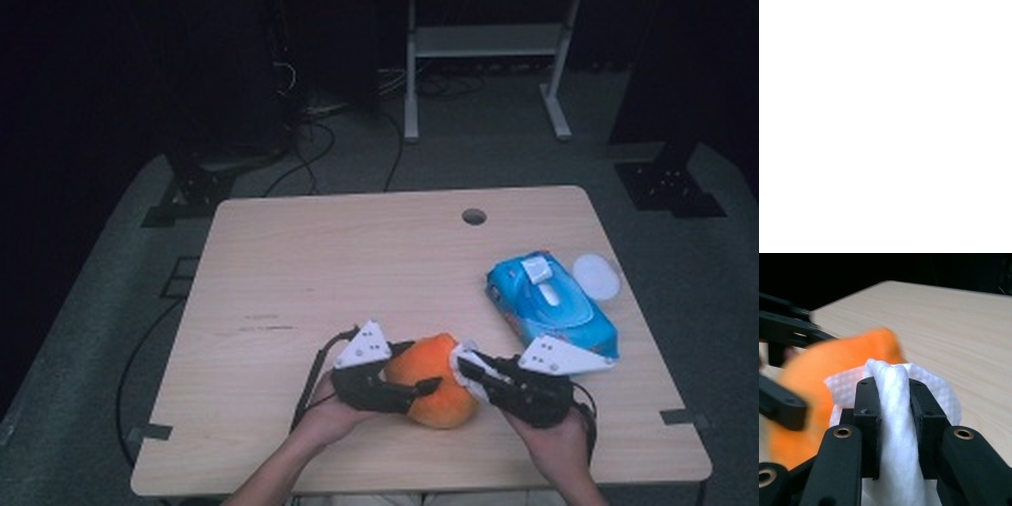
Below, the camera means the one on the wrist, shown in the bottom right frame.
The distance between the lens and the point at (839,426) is 6.9 cm.
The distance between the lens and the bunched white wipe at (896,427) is 8.2 cm.
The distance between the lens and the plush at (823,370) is 13.4 cm.
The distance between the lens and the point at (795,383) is 14.0 cm.
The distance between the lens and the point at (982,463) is 5.7 cm.
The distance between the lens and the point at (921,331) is 41.2 cm.
